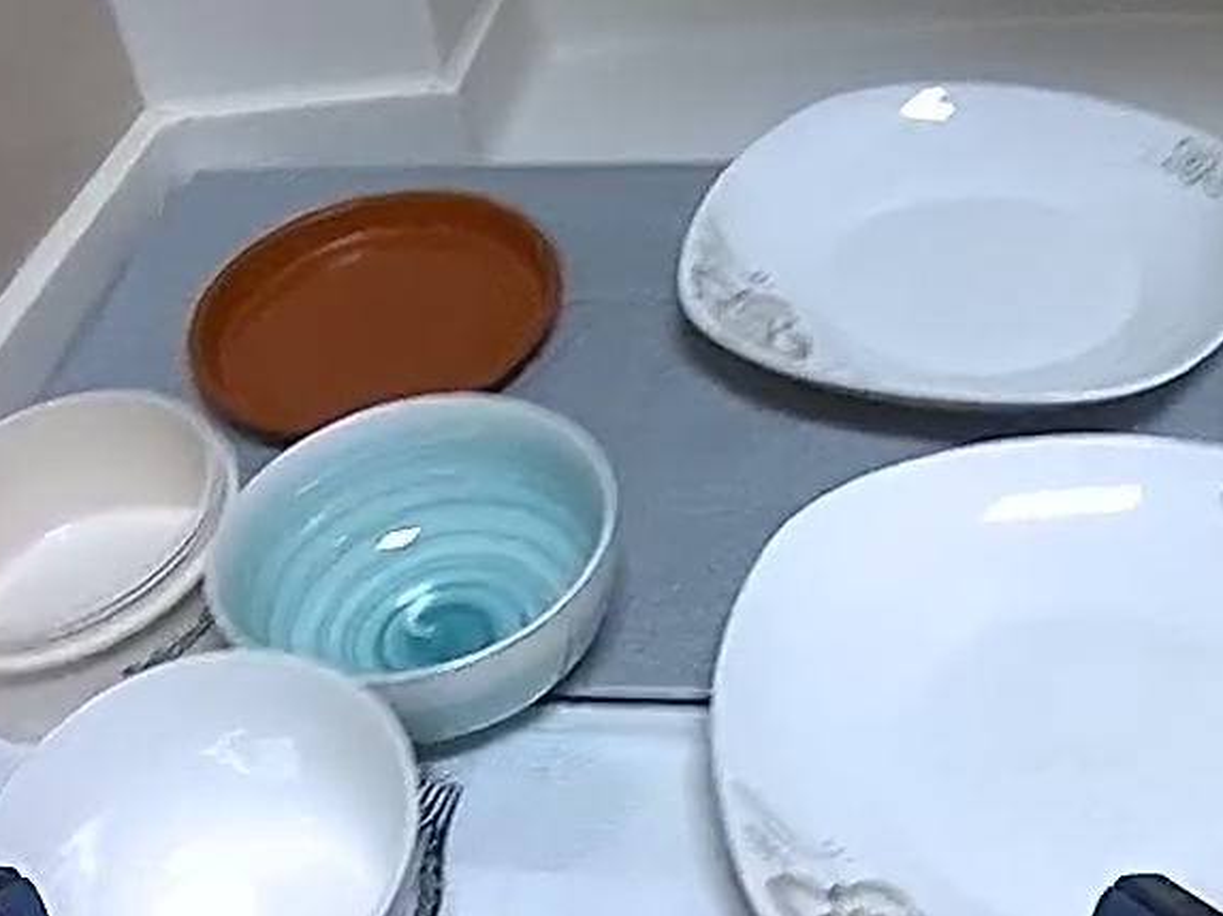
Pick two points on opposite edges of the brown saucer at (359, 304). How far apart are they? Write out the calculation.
Actual span ~ 15.2 cm
Edges: (189, 353), (557, 259)
Span in the image = sqrt((557 - 189)**2 + (353 - 259)**2) = 380 px
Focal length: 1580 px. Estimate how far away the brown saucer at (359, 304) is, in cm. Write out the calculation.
Distance = focal length * actual span / span in the image = 1580 * 15.2 / 380 = 63.2 cm
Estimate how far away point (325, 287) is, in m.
0.644
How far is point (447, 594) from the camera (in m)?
0.499
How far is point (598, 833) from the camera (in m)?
0.425
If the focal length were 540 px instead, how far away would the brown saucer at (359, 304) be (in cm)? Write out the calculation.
Distance = focal length * actual span / span in the image = 540 * 15.2 / 380 = 21.6 cm
